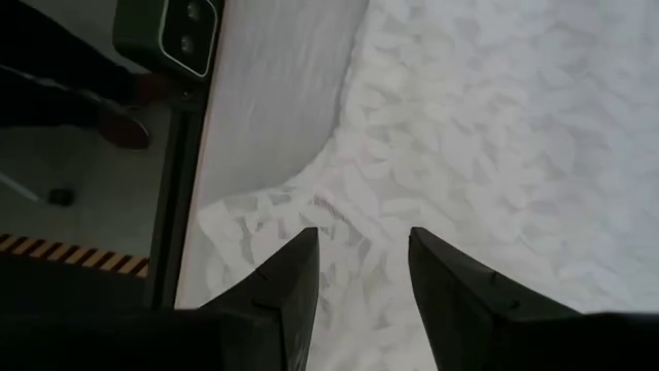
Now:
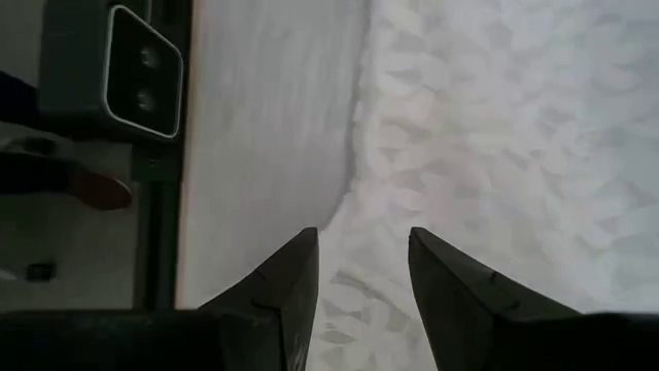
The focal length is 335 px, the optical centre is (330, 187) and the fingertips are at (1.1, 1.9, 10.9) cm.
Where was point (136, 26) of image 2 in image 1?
out of view
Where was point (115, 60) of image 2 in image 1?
[170, 11]
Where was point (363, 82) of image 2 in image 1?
[355, 52]
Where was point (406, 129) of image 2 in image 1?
[382, 94]
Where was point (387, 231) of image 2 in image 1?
[357, 170]
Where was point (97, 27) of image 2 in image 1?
out of view
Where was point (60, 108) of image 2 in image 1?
[129, 42]
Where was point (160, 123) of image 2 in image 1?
[195, 63]
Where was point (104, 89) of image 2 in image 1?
[161, 32]
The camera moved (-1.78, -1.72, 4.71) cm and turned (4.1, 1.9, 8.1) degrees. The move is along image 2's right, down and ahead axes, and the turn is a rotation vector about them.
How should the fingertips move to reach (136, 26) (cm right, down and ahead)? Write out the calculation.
Same point in image 1: out of view, so can't triangulate
Depth ≈ 13.0 cm
Right of the camera = (x − centre x) × depth / focal length = (136 − 330) × 13.0 / 335 = -7.5 cm
Down from the camera = (y − centre y) × depth / focal length = (26 − 187) × 13.0 / 335 = -6.2 cm
From the fingertips = (right, down, depth) − fingertips = (-7.5, -6.2, 13.0) − (1.1, 1.9, 10.9) = (-8.6, -8.1, 2.1) cm
Between the fingers? no
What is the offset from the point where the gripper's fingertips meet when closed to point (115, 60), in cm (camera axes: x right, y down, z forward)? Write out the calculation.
Same point in image 1: (170, 11)
Lens distortion: small
Corrected for the turn = (170, 11) rotated by (-4.1, -1.9, -8.1) degrees = (140, 62)
Disparity in x = 140 − 115 = 25 px
Pixels from centre = 140 − 330 = -190 px
Depth = (focal length × move right − pixels from centre × move ahead) / disparity = (335 × (-1.78) − (-190) × 4.71) / 25 = (-596.3 − (-894.9)) / 25 = 298.6 / 25 = 11.9 cm
Right of the camera = (x − centre x) × depth / focal length = (115 − 330) × 11.9 / 335 = -7.6 cm
Down from the camera = (y − centre y) × depth / focal length = (60 − 187) × 11.9 / 335 = -4.5 cm
From the fingertips = (right, down, depth) − fingertips = (-7.6, -4.5, 11.9) − (1.1, 1.9, 10.9) = (-8.7, -6.4, 1.0) cm
Between the fingers? no
